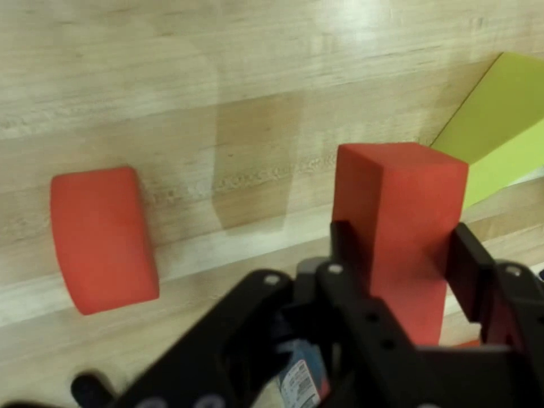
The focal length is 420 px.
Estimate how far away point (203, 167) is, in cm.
23.0
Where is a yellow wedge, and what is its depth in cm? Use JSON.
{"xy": [534, 124], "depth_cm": 23.1}
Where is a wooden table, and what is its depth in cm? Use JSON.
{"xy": [188, 45], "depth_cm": 19.7}
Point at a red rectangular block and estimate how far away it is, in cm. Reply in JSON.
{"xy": [406, 212], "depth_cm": 14.5}
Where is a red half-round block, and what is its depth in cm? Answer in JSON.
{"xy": [105, 240], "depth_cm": 19.6}
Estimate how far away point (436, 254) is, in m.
0.155
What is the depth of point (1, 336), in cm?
23.6
